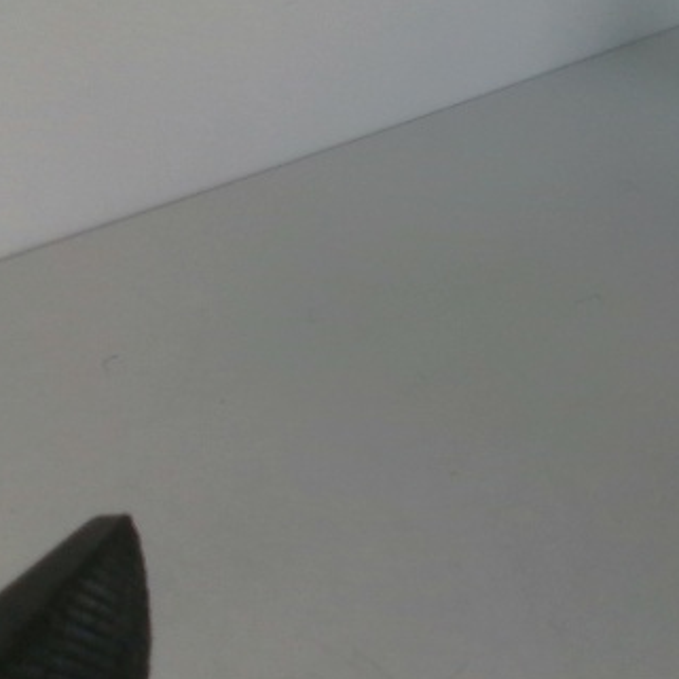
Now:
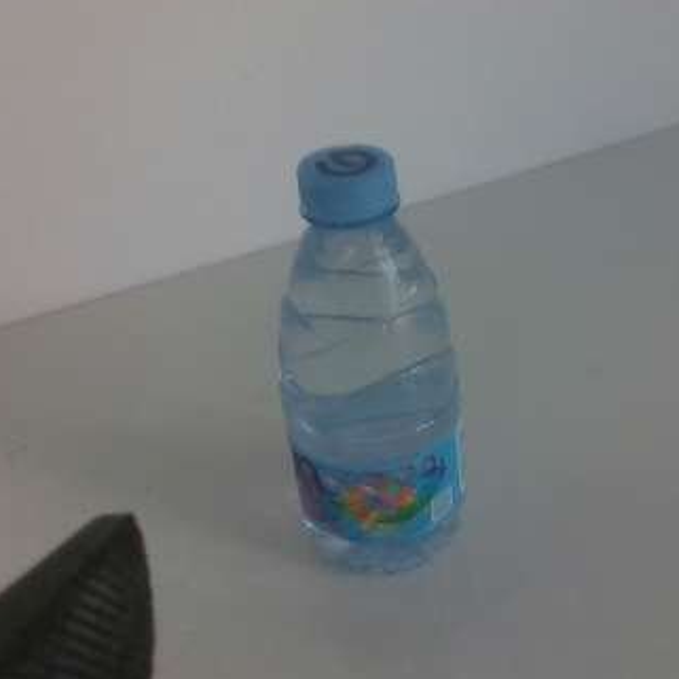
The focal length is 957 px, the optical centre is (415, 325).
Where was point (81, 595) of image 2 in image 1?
on the gripper
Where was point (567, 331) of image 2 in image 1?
[576, 253]
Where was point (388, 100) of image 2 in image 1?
[419, 17]
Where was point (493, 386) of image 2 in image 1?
[509, 307]
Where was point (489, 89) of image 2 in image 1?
[515, 1]
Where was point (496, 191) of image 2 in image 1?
[518, 91]
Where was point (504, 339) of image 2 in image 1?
[520, 259]
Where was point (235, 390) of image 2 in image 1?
[287, 305]
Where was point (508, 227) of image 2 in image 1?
[528, 135]
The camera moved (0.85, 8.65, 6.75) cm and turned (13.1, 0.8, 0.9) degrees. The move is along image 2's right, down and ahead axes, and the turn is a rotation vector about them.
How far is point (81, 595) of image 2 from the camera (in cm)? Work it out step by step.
In image 1: it moves with the camera, so can't triangulate
Depth: about 9.6 cm
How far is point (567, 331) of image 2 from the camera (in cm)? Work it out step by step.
In image 1: (576, 253)
Lens distortion: small
Corrected for the turn = (576, 253) rotated by (-13.1, -0.8, -0.9) degrees = (564, 471)
Parallax in y = 471 - 331 = 140 px
Pixels from centre = 471 - 325 = 146 px
Depth = (focal length * move down - pixels from centre * move ahead) / parallax = (957 * 8.65 - 146 * 6.75) / 140 = (8278.05 - 985.5) / 140 = 7292.55 / 140 = 52.1 cm
